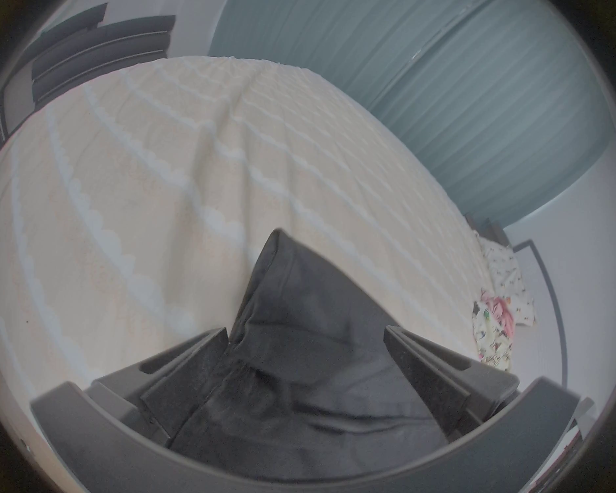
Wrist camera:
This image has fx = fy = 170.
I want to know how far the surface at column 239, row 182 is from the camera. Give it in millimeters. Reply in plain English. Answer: Seen from the camera, the surface at column 239, row 182 lies at a depth of 160 millimeters.
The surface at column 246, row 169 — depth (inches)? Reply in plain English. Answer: The z-distance from the camera to the surface at column 246, row 169 is 6.7 inches.
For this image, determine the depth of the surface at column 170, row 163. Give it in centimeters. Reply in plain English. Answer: From the lens, the surface at column 170, row 163 is about 12.9 centimeters away.
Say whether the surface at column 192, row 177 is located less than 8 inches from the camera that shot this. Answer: yes
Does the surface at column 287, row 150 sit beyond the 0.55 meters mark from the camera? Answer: no
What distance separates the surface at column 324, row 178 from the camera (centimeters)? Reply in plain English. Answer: The distance between the lens and the surface at column 324, row 178 is 23.9 centimeters.
